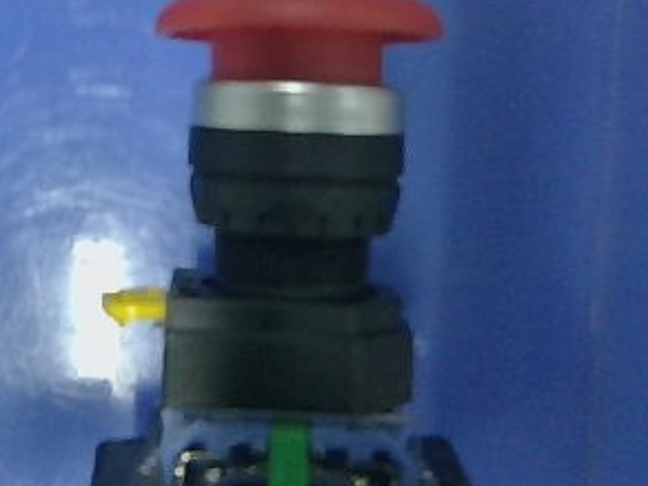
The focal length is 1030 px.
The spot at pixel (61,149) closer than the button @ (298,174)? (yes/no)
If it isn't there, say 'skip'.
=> No
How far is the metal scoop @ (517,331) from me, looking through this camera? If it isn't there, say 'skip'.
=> skip
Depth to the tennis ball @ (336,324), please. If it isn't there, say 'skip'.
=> skip
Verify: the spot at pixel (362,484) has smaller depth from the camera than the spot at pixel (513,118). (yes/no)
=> Yes
